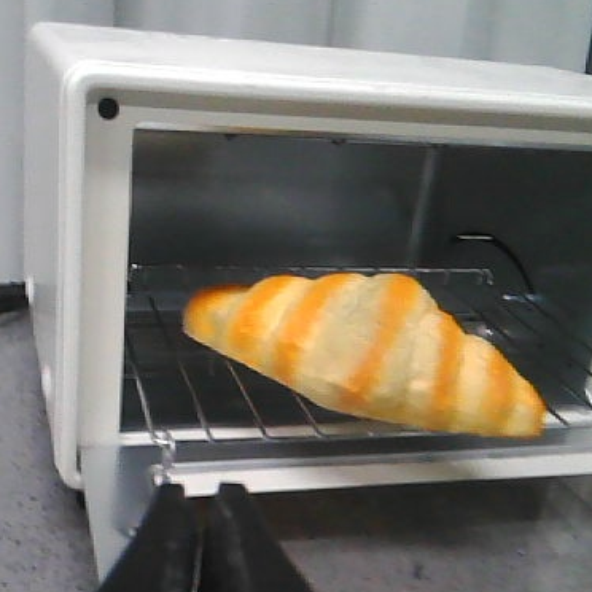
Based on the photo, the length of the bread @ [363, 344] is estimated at 14.3 cm.
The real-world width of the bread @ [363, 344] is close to 6.0 cm.
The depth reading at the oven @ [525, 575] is 35.2 cm.
